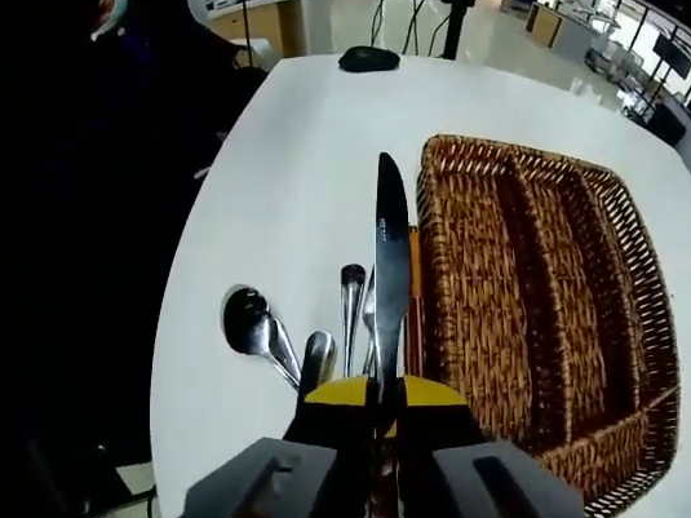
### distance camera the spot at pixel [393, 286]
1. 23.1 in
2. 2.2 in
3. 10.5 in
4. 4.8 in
4

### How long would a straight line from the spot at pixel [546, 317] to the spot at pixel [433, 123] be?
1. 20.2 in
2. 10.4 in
2

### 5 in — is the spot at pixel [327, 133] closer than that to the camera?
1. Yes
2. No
2

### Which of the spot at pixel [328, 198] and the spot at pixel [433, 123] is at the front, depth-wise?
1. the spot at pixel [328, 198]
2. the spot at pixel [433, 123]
1

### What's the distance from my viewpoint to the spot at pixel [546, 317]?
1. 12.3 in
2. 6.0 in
2

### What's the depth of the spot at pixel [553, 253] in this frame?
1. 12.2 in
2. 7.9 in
2

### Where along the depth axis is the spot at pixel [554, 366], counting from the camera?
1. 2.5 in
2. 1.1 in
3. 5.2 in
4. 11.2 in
3

